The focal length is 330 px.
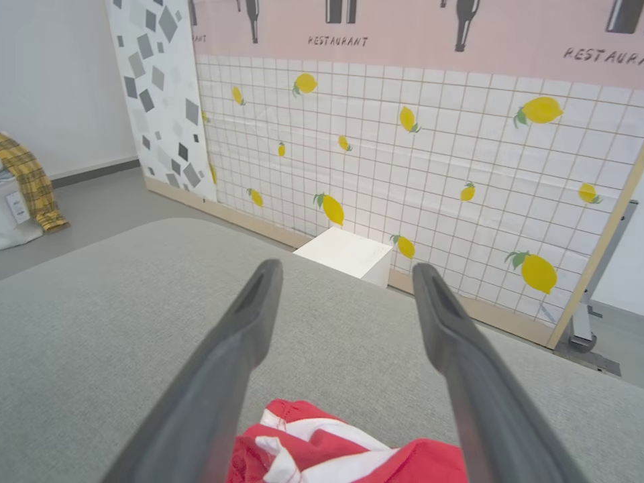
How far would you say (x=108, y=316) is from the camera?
1.280 feet

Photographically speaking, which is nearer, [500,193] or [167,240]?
[167,240]

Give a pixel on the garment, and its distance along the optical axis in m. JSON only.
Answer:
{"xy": [335, 449], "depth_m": 0.218}

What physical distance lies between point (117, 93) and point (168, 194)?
724 millimetres

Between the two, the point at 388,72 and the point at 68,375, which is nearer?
the point at 68,375

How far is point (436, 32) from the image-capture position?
695mm

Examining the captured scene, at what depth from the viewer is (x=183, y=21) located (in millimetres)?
1097

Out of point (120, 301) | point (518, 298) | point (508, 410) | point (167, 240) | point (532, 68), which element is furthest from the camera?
point (518, 298)

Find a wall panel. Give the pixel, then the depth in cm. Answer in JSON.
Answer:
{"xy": [442, 154], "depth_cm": 78.8}

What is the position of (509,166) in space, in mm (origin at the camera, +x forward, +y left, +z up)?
(714, -414, 166)

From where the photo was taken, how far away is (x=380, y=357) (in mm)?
339

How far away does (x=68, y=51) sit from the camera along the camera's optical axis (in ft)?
5.168

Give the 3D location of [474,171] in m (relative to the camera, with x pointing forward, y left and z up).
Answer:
(0.761, -0.357, 0.163)

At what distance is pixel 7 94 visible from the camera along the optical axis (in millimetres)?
1469

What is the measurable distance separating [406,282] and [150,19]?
1.279 meters

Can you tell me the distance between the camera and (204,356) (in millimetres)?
73

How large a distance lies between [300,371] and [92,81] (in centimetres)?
203.7

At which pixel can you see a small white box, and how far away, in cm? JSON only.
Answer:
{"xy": [345, 257], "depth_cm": 92.3}

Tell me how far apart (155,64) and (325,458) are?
1.471 metres

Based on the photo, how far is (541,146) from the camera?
66.4 cm
